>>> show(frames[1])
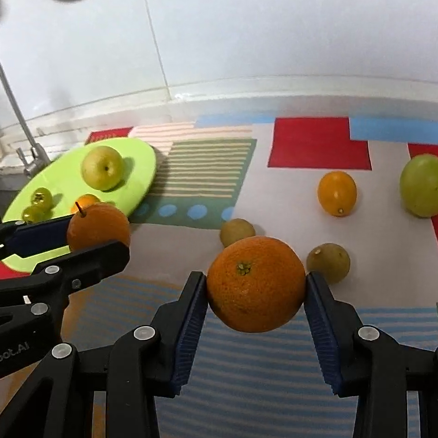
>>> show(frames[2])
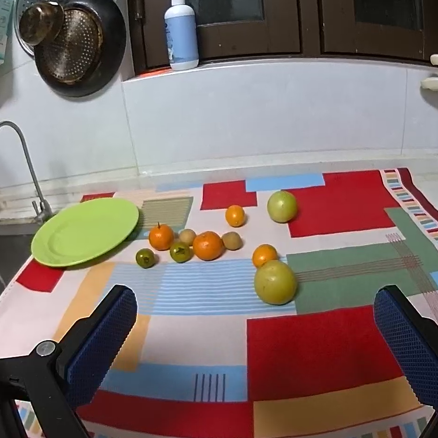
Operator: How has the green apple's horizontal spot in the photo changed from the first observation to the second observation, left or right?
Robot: right
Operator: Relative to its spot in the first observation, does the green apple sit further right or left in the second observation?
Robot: right
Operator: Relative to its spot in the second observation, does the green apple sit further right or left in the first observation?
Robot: left
